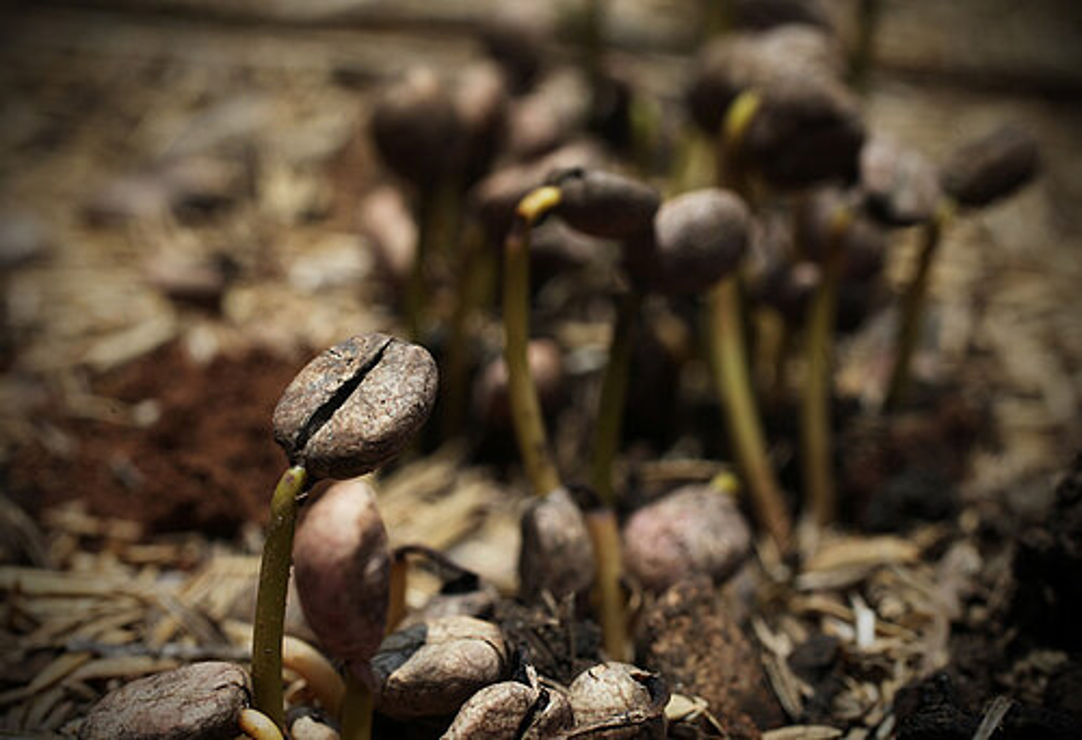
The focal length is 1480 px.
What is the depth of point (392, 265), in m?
0.160
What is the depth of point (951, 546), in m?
0.132
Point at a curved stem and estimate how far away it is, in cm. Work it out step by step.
Location: (821, 379)
Opposite edges: (812, 520), (840, 208)
Span in the image = √((840 − 812)² + (520 − 208)²) = 313 px
Physical span ≈ 2.9 cm
Depth = focal length × physical span / span in the image = 1480 × 2.9 / 313 = 13.7 cm
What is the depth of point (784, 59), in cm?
12.6
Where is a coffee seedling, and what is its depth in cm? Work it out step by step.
Location: (604, 221)
Opposite edges: (570, 169), (613, 654)
Span in the image = √((613 − 570)² + (654 − 169)²) = 487 px
Physical span ≈ 3.7 cm
Depth = focal length × physical span / span in the image = 1480 × 3.7 / 487 = 11.2 cm
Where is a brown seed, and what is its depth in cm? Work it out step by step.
Location: (345, 572)
Opposite edges: (338, 483), (362, 678)
Span in the image = √((362 − 338)² + (678 − 483)²) = 196 px
Physical span ≈ 1.3 cm
Depth = focal length × physical span / span in the image = 1480 × 1.3 / 196 = 9.8 cm
